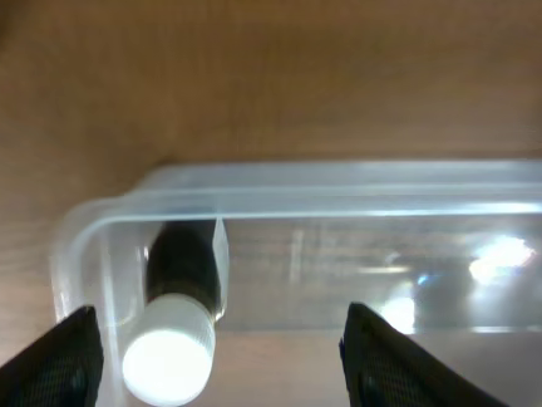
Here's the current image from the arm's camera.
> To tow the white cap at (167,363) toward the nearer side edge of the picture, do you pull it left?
yes
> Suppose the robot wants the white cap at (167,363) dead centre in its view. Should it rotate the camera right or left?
left
